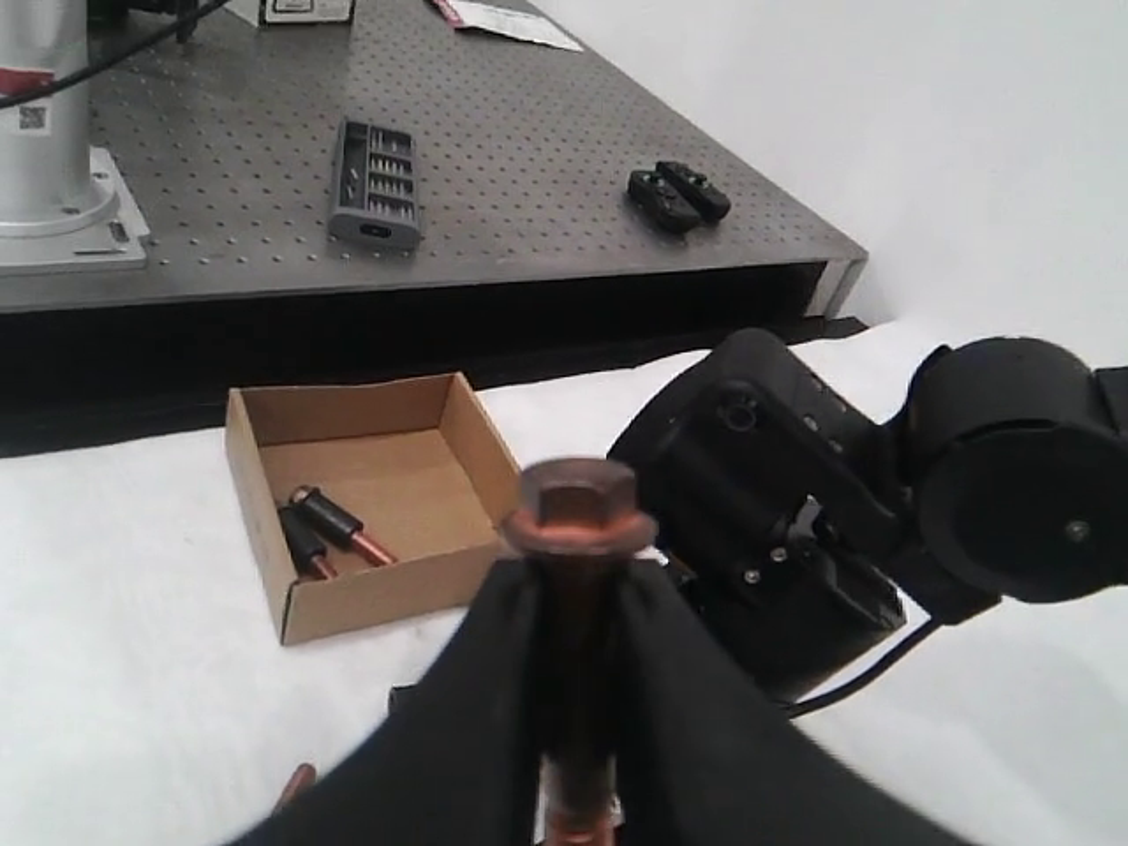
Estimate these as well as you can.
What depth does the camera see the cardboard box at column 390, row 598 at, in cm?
46.0 cm
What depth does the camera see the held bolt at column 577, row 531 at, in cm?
10.7 cm
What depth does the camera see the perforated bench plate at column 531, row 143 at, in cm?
96.5 cm
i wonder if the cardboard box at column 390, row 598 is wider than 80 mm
Yep
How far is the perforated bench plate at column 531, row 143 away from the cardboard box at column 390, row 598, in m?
0.634 m
